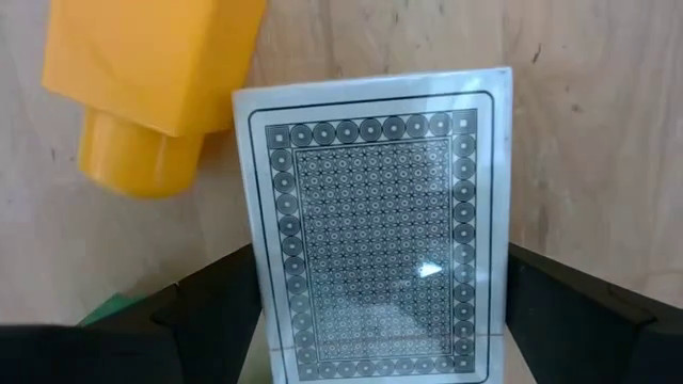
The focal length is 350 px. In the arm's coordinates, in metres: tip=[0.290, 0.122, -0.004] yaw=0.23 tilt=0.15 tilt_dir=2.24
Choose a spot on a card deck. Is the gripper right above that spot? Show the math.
Card deck: pixel (380, 223)
Spot straight below the gripper: (376, 254)
Gap right in the picture: about 0.000 m
Gap up in the picture: about 0.016 m
Picture right, in the arm's axes = (cos(yaw), sin(yaw)) = (cos(0.23), sin(0.23)) = (0.974, 0.228)
Picture up, in the arm's axes = (-sin(yaw), cos(yaw)) = (-0.228, 0.974)
Move = gap right * picture right + gap up * picture up = 0.000 * (0.974, 0.228) + 0.016 * (-0.228, 0.974) = (-0.004, 0.016) m
Target = tip + move = (0.290, 0.122) + (-0.004, 0.016) = (0.286, 0.138) m
Distance to move = sqrt((-0.004)^2 + 0.016^2) = 0.016 m
Lined up (within 0.02 m)? 0.016 < 0.02, so yes
